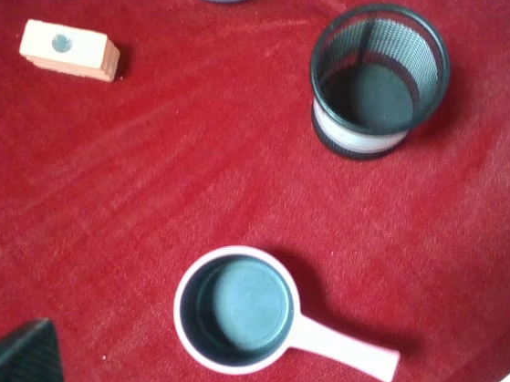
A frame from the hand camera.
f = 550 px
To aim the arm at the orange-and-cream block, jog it 16.4 cm to the left and 2.8 cm up.
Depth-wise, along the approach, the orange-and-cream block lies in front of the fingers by 34.6 cm.
